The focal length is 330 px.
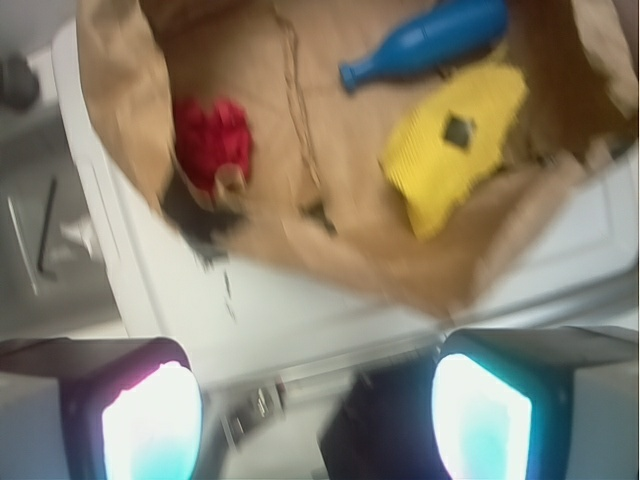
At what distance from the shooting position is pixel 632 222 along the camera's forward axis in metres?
0.22

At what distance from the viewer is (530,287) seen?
0.752ft

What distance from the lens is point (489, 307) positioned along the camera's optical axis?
9.16 inches

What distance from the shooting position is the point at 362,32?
221 millimetres

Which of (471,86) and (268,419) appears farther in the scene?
(268,419)

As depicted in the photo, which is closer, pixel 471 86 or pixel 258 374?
pixel 471 86

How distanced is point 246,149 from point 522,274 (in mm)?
215

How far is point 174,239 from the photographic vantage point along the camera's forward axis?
251 mm

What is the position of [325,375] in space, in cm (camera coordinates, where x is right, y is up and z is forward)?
(1.7, -10.3, 25.8)

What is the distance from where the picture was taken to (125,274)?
0.26 m

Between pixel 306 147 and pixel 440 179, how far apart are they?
94 mm

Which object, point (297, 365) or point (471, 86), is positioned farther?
point (297, 365)

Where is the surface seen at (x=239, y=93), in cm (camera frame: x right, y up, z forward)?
(-4.6, 10.8, 23.2)

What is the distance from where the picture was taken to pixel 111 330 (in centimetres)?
27.7

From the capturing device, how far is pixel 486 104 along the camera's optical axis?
18.2 cm

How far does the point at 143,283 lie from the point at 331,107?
7.67 inches

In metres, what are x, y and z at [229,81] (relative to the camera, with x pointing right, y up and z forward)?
(-0.053, 0.117, 0.231)

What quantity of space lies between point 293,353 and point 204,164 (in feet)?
0.51

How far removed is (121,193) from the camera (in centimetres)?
24.8

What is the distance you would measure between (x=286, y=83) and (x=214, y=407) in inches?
10.02

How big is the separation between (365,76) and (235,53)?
93mm
